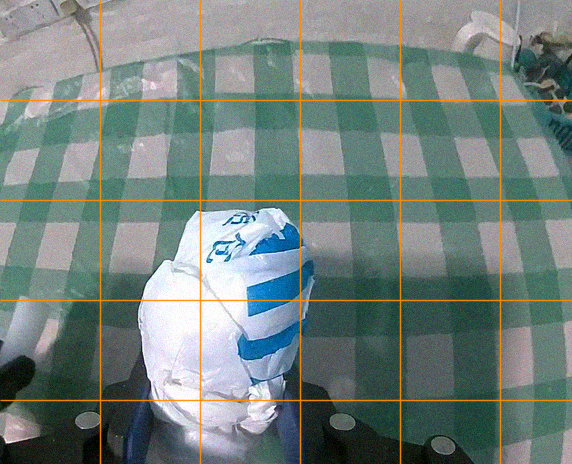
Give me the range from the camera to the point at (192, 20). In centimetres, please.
Depth: 68.8 cm.
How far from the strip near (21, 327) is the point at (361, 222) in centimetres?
Straight line: 20.7 cm.
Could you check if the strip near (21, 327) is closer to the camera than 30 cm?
Yep.
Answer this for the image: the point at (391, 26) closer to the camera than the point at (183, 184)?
Nope.
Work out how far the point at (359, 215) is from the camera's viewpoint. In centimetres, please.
I'd estimate 21.5 cm.
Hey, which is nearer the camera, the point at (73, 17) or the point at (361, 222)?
The point at (361, 222) is in front.
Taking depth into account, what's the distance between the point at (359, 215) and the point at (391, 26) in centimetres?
They're about 75.7 cm apart.
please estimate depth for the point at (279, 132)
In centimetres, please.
I'd say 23.8 cm.
